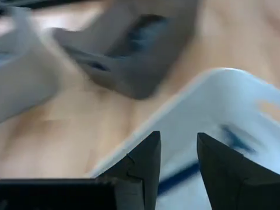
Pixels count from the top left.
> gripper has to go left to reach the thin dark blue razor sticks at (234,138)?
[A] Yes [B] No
B
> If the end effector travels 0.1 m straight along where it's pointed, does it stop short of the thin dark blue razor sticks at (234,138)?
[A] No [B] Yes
A
